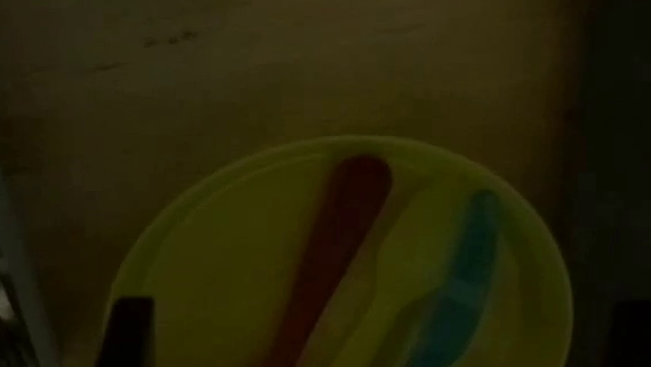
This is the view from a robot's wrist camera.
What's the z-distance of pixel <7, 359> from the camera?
Looks like 29.3 cm.

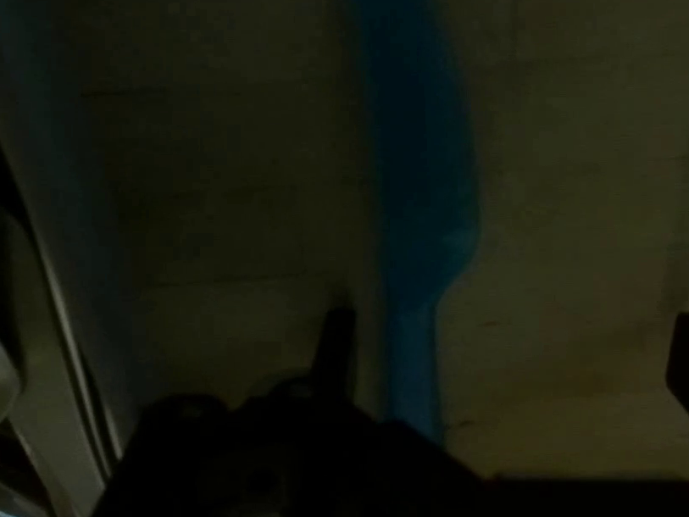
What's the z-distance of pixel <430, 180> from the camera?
Looks like 13.9 cm.

